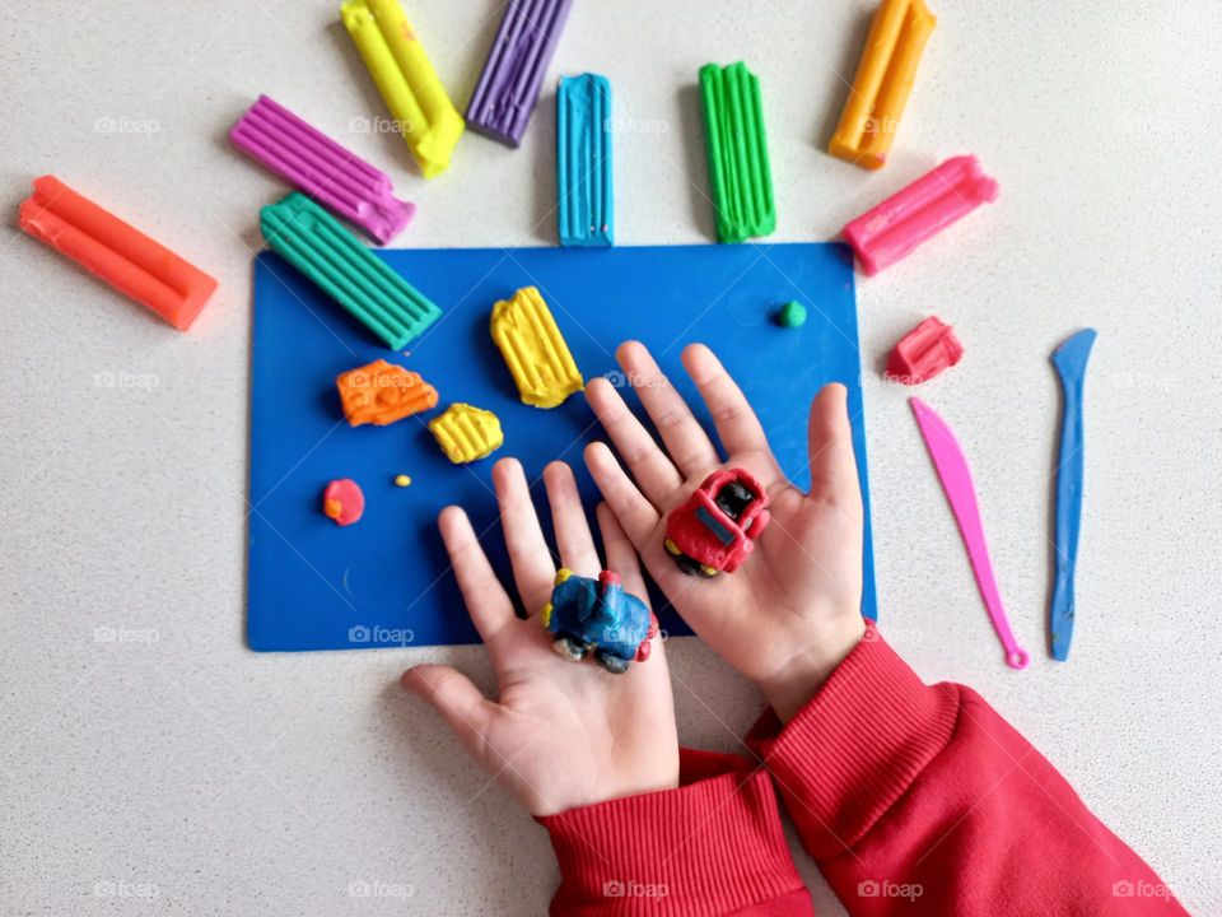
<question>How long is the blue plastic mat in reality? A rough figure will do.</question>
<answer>Probably 23 centimetres.</answer>
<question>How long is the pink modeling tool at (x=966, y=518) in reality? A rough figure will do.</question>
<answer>Probably 10 centimetres.</answer>
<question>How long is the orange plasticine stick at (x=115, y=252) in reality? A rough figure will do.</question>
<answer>Probably 7 centimetres.</answer>
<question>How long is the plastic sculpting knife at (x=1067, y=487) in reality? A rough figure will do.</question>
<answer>Probably 12 centimetres.</answer>
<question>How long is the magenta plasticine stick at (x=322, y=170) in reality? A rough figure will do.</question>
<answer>Probably 7 centimetres.</answer>
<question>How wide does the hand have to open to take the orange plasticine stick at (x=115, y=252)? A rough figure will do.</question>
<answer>Something like 2 centimetres.</answer>
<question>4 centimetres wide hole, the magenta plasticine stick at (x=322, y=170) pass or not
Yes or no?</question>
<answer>Yes</answer>
